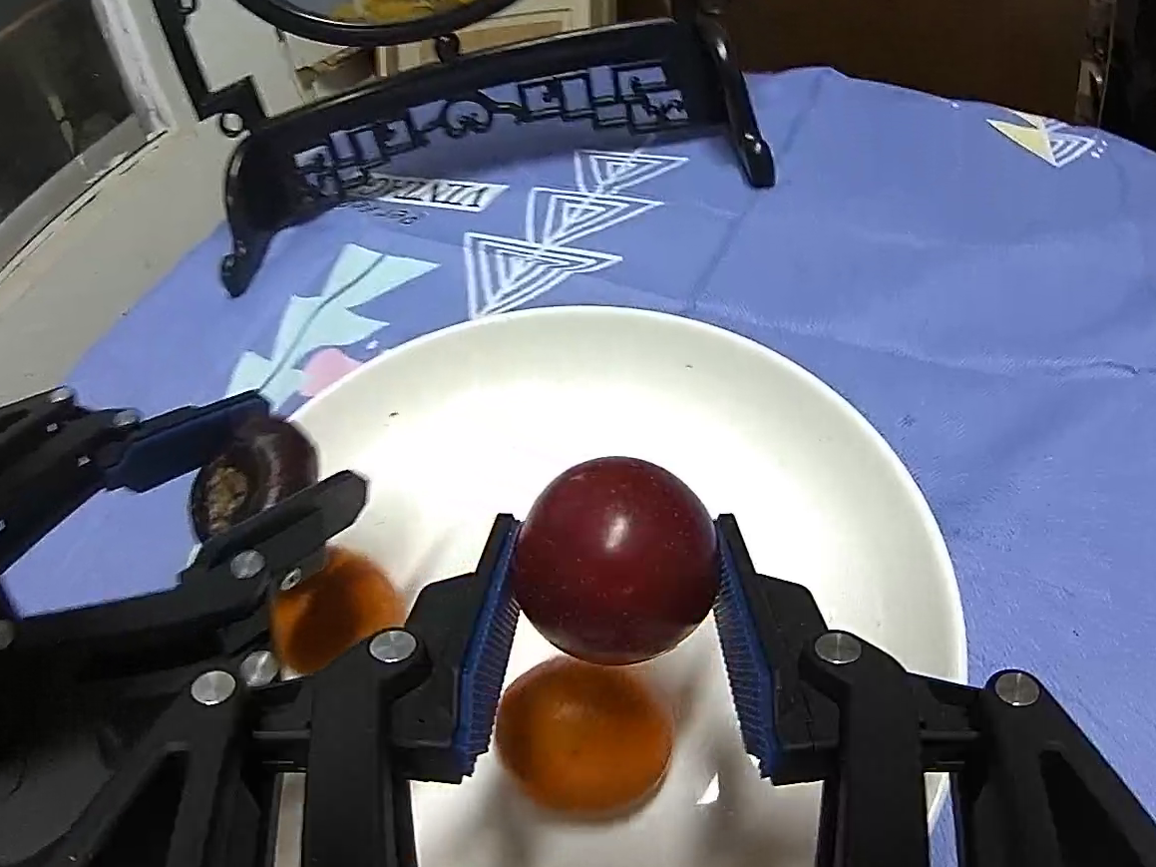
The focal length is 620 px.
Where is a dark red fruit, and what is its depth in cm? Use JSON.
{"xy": [615, 568], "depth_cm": 9.5}
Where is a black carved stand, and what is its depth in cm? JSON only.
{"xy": [643, 77], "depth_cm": 38.8}
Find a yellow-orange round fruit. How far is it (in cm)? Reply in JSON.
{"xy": [582, 734], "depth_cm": 12.6}
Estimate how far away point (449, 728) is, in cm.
6.3
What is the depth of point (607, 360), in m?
0.24
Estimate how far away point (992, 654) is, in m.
0.15
